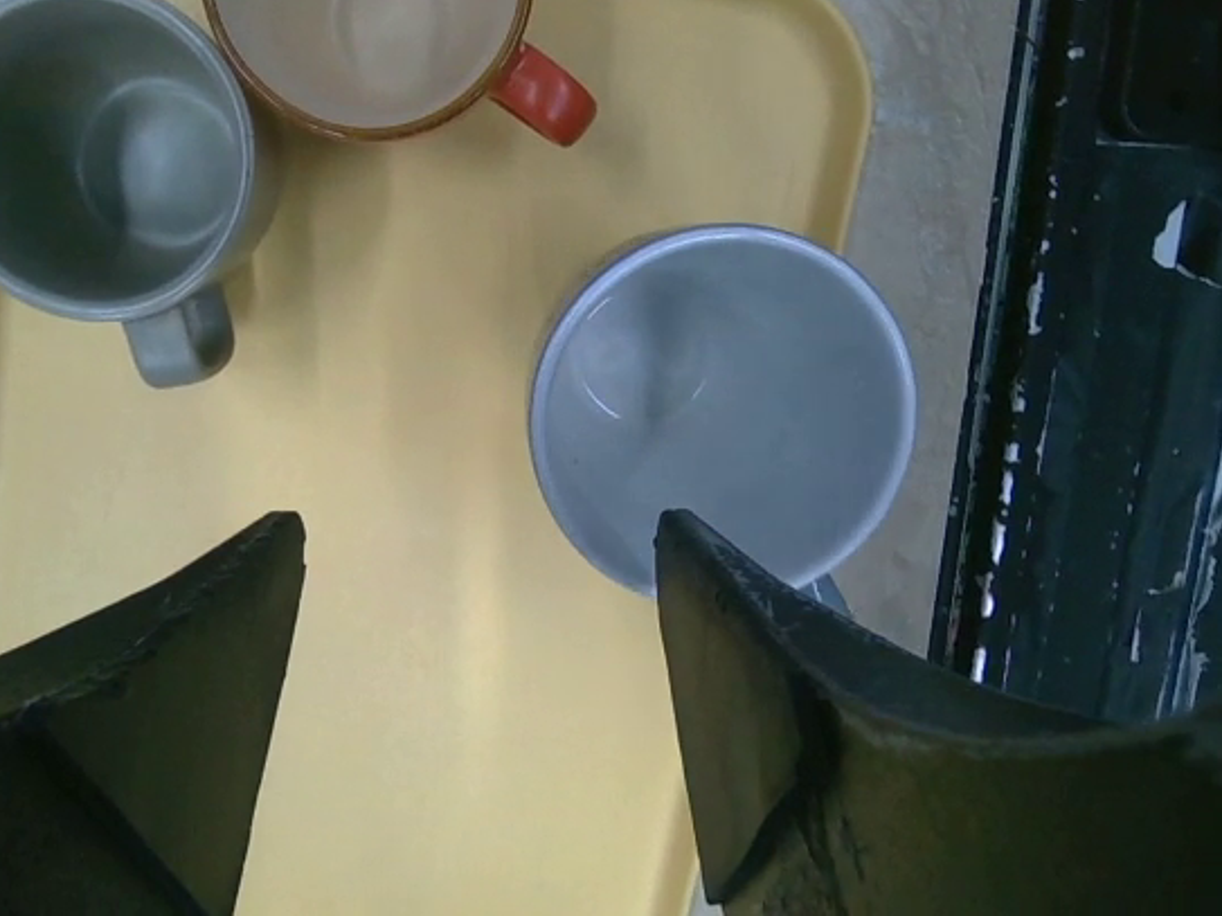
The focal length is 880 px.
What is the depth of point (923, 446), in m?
0.252
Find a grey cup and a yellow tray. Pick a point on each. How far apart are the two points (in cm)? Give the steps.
Grey cup: pixel (97, 174), depth ≈ 21.4 cm
Yellow tray: pixel (478, 759), depth ≈ 25.8 cm
Difference across the image ≈ 18.7 cm
Depth difference = 25.8 − 21.4 = 4.4 cm
Straight-line distance = √(difference across the image² + depth difference²) = √(18.7² + 4.4²) = 19.2 cm
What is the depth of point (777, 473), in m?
0.178
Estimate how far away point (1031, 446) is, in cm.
25.0
